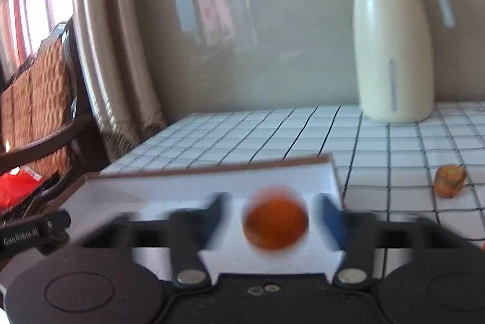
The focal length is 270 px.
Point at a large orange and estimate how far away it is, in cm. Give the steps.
Location: (276, 220)
Edges: (250, 206), (304, 234)
Size in the image = sqrt((304 - 250)^2 + (234 - 206)^2) = 61 px
Physical size ≈ 2.9 cm
Depth = focal length * physical size / size in the image = 270 * 2.9 / 61 = 12.8 cm
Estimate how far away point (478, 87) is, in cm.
41.7
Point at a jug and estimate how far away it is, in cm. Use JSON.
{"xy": [390, 22], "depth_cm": 34.1}
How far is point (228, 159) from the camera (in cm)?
39.4
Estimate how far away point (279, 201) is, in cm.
12.6
